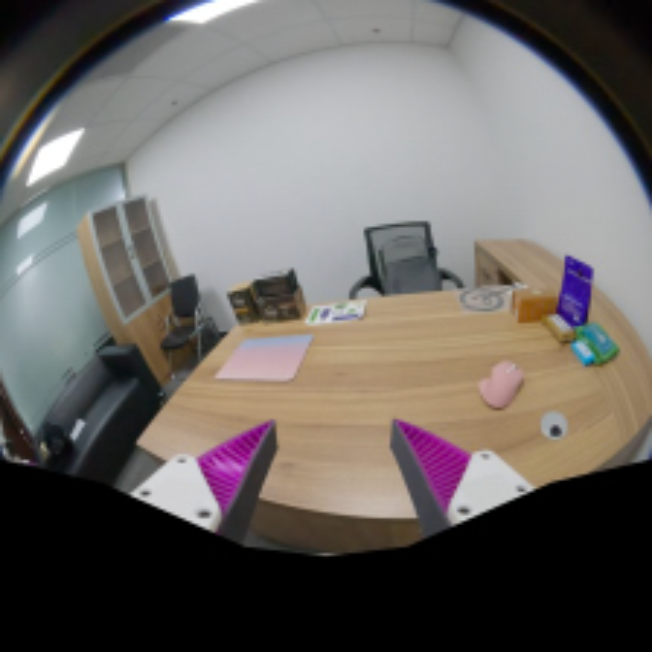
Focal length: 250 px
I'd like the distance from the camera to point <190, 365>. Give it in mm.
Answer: ~2269 mm
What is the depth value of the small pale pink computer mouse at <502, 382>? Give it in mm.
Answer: ~379 mm
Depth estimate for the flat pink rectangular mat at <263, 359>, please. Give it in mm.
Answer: ~716 mm
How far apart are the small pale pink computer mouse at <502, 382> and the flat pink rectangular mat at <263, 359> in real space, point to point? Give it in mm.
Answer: ~608 mm
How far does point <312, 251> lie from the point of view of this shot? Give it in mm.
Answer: ~2035 mm
